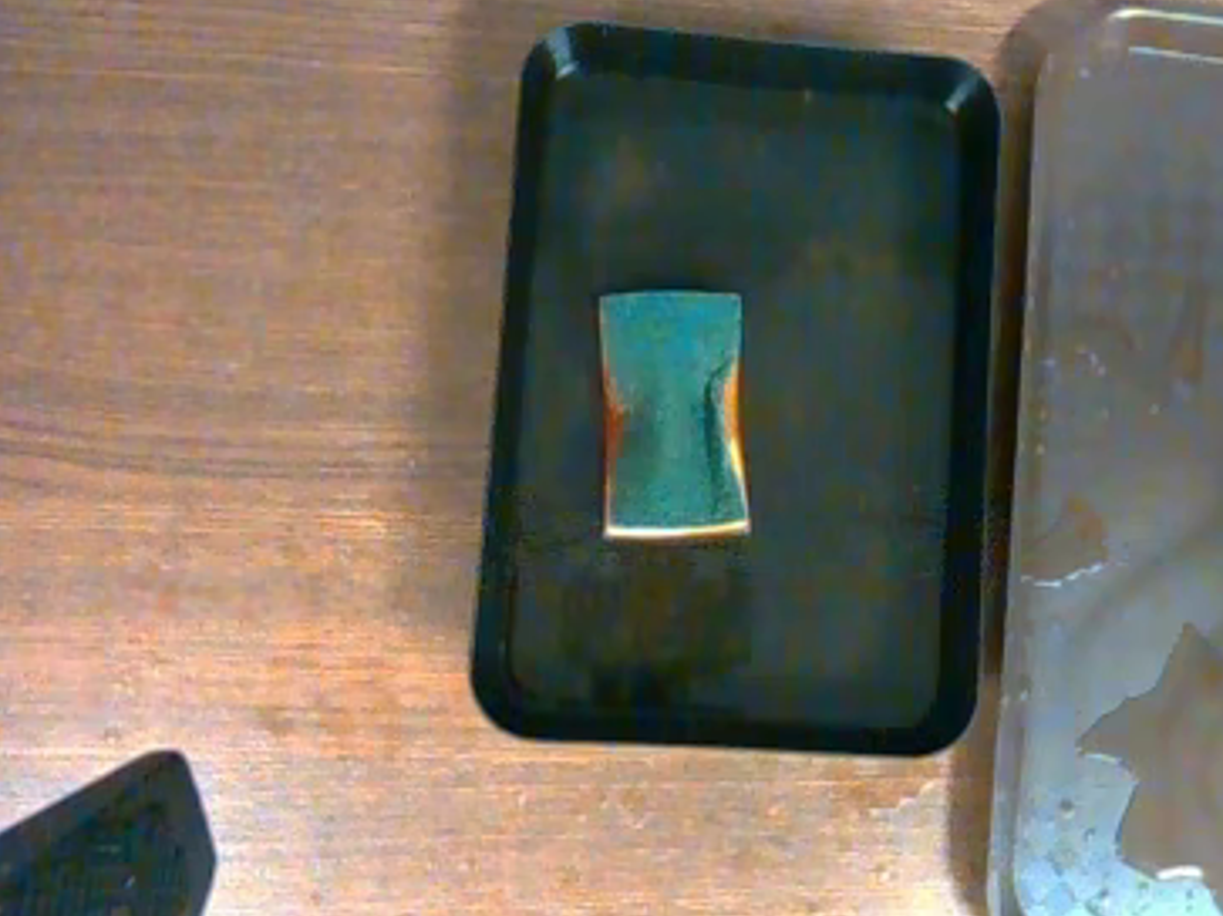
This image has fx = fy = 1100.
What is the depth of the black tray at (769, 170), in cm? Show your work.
Physical size ≈ 28.1 cm
Opposite edges: (719, 743), (773, 45)
Size in pixels = √((773 − 719)² + (743 − 45)²) = 700 px
Depth = focal length × physical size / size in pixels = 1100 × 28.1 / 700 = 44.2 cm
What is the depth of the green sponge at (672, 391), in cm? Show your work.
Physical size ≈ 9.5 cm
Opposite edges: (671, 291), (675, 536)
Size in pixels = √((675 − 671)² + (536 − 291)²) = 245 px
Depth = focal length × physical size / size in pixels = 1100 × 9.5 / 245 = 42.7 cm
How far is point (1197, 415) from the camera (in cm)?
46.9
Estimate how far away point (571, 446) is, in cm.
44.3
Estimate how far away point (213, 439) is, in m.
0.431
